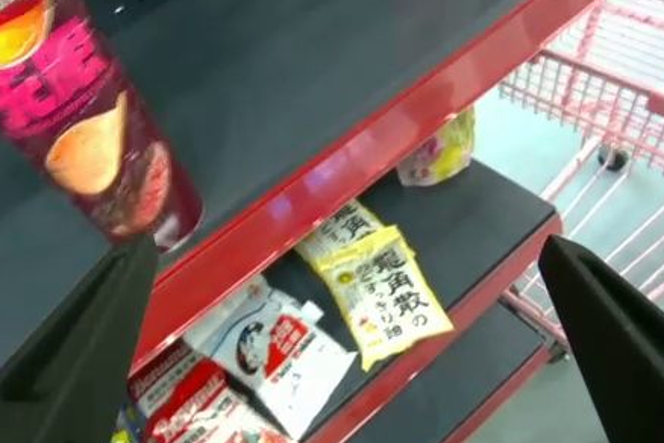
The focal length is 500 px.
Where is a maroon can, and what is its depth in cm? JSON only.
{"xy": [14, 43], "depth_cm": 19.6}
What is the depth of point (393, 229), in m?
0.76
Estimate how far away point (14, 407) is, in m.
0.08
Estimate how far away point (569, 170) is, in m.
1.19
